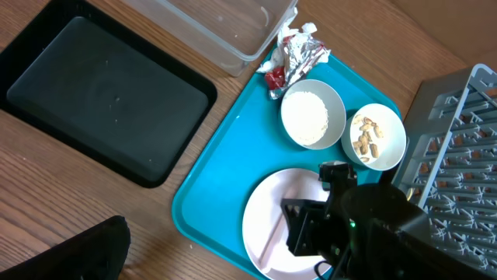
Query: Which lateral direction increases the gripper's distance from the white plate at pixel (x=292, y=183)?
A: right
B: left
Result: B
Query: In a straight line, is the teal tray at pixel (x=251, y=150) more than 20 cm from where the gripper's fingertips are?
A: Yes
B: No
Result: A
